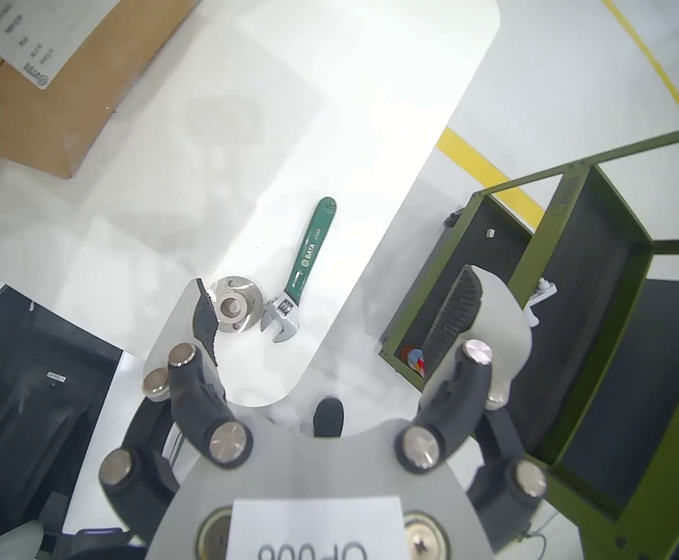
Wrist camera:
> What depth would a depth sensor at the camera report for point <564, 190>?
Point <564, 190> sits about 0.552m away.
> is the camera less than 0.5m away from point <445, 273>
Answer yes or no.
No
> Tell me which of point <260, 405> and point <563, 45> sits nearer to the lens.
Point <260, 405> is nearer the lens.
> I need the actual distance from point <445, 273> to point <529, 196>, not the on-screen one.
About 0.635m, straight-line.
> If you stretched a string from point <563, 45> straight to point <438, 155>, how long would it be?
Looks like 1.007m.
